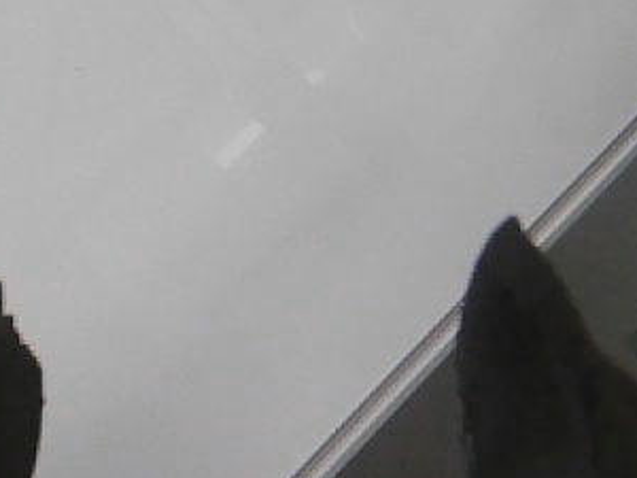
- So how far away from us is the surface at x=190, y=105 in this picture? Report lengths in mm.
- Approximately 356 mm.
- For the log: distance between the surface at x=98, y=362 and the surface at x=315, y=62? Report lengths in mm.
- Roughly 133 mm.
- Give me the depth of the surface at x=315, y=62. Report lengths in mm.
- It's roughly 374 mm from the lens.
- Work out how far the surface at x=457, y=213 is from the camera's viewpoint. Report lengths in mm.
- That's 442 mm.
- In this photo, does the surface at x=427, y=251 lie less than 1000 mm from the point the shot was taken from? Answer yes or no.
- Yes
